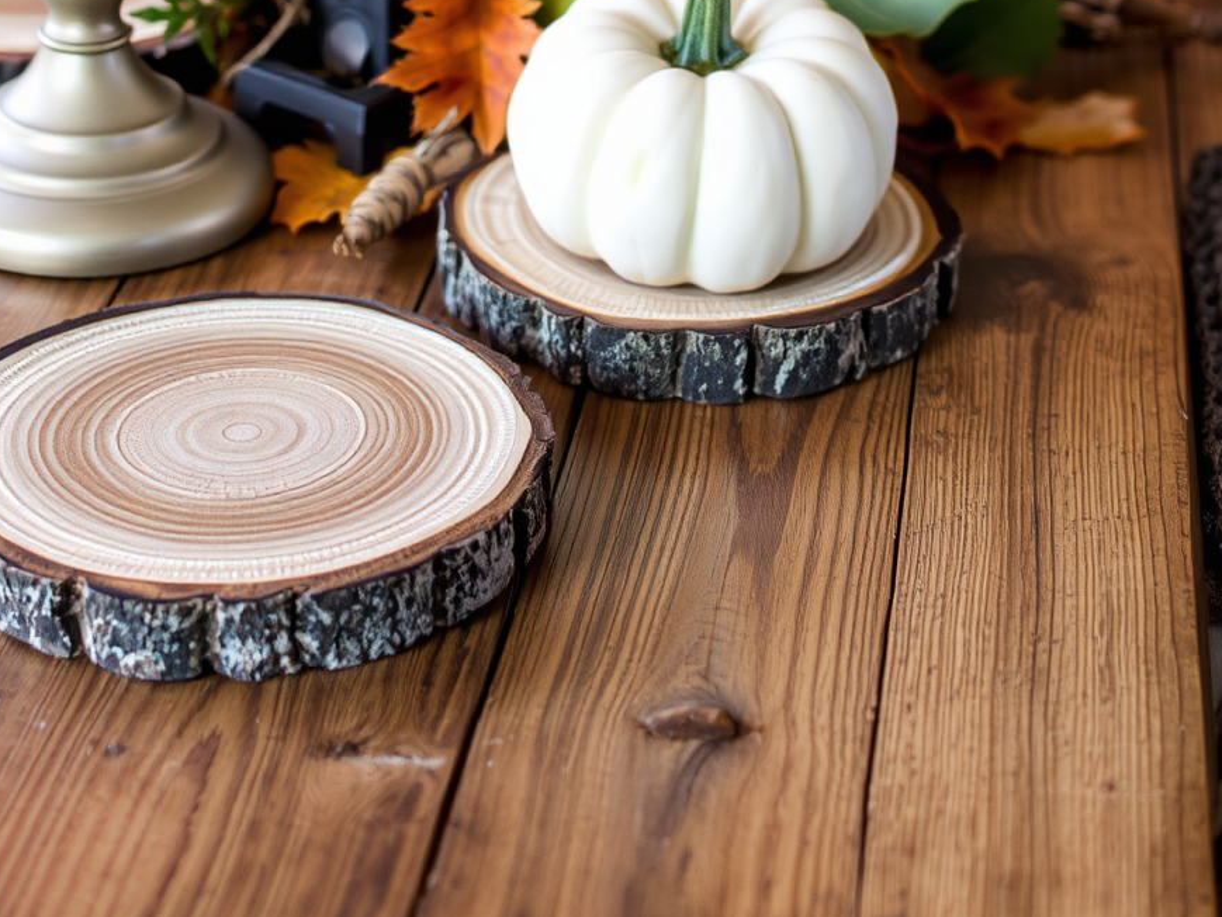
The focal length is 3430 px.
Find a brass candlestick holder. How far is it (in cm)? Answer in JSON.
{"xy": [85, 79], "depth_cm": 76.1}
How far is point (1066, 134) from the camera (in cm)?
83.6
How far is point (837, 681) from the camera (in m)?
0.65
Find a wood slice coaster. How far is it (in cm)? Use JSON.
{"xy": [229, 484], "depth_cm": 65.8}
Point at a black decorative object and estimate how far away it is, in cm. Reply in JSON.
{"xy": [349, 30], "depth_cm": 79.6}
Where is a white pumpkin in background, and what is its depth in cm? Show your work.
Location: (703, 131)
Opposite edges: (508, 123), (896, 139)
Size in the image = √((896 - 508)² + (139 - 123)²) = 388 px
Physical size ≈ 8.1 cm
Distance = focal length × physical size / size in the image = 3430 × 8.1 / 388 = 71.6 cm
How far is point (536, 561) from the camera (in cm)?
67.1
